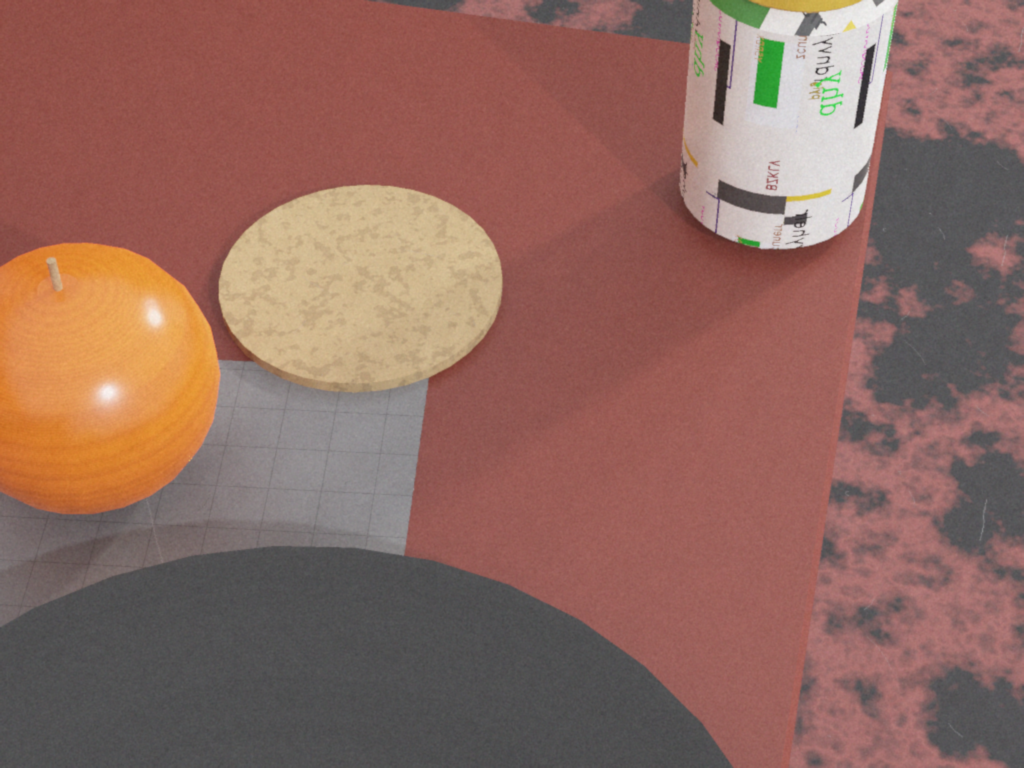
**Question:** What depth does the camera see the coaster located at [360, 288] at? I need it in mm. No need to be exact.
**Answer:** 606 mm.

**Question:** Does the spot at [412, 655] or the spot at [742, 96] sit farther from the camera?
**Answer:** The spot at [742, 96].

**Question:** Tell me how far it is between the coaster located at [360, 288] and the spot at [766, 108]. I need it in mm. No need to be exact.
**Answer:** 139 mm.

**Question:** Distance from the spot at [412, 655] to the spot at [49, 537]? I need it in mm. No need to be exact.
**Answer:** 119 mm.

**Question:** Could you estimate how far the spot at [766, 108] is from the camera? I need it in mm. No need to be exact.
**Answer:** 575 mm.

